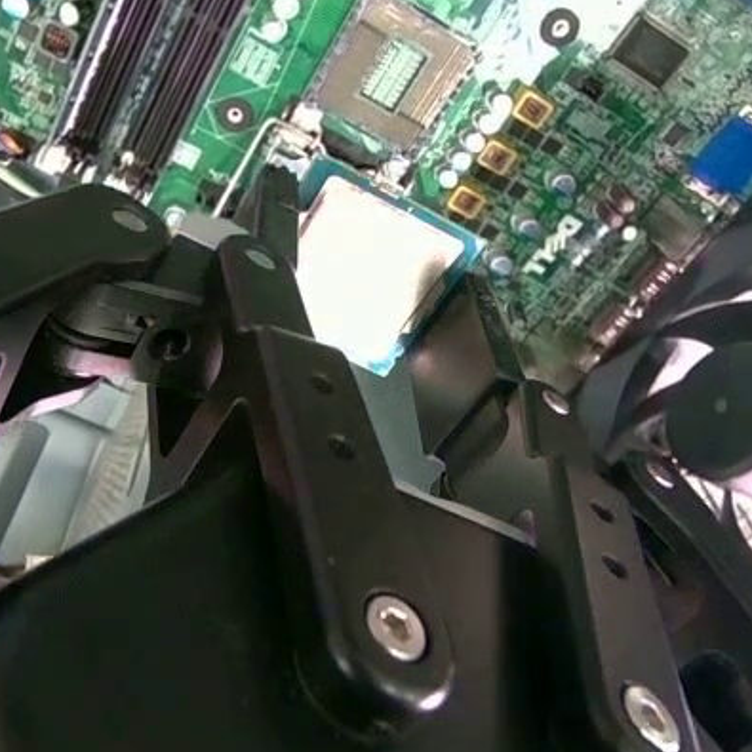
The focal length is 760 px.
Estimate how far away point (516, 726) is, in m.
0.07
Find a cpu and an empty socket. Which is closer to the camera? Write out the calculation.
Cpu: pixel (372, 265), depth ≈ 14.8 cm
Empty socket: pixel (387, 58), depth ≈ 23.5 cm
Depths: 14.8 < 23.5
Closer: cpu
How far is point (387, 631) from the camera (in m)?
0.06
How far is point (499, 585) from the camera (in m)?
0.08
